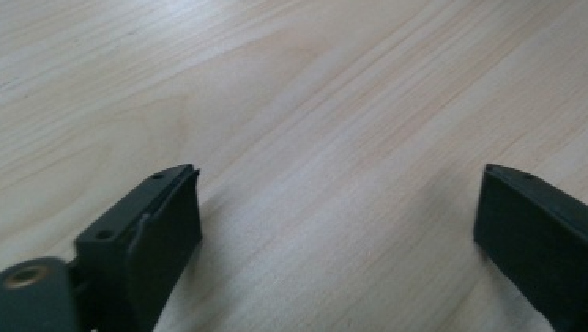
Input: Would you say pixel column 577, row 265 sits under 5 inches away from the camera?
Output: yes
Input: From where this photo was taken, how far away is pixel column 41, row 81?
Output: 5 inches
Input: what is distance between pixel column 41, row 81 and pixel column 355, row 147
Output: 5 inches
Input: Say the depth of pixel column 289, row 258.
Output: 4 inches
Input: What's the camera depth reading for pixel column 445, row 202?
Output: 4 inches
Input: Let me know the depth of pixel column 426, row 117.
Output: 5 inches
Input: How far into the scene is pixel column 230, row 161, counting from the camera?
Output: 4 inches
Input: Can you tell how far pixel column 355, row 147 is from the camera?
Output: 5 inches
